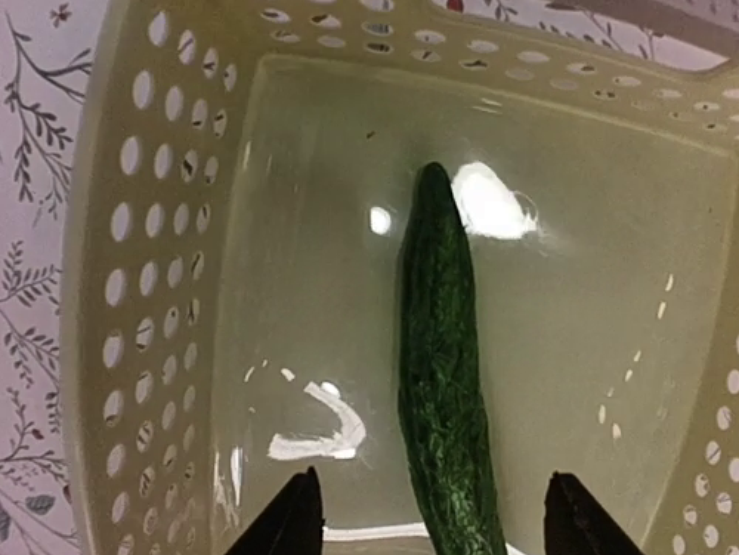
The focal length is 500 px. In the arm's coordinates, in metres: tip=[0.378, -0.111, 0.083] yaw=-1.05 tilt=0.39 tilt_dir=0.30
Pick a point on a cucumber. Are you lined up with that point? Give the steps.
Cucumber: at (442, 415)
Spot straight below the gripper: (419, 401)
Offset right in the picture ≈ 0.006 m
Offset up in the picture ≈ -0.005 m
Picture right, in the arm's axes = (cos(yaw), sin(yaw)) = (cos(-1.05), sin(-1.05)) = (0.498, -0.867)
Picture up, in the arm's axes = (-sin(yaw), cos(yaw)) = (0.867, 0.498)
Move = offset right × picture right + offset up × picture up = 0.006 × (0.498, -0.867) + (-0.005) × (0.867, 0.498) = (-0.001, -0.008) m
Target = tip + move = (0.378, -0.111) + (-0.001, -0.008) = (0.377, -0.119) m
Length of the move = √((-0.001)² + (-0.008)²) = 0.008 m
Lined up (within 0.02 m)? 0.008 < 0.02, so yes
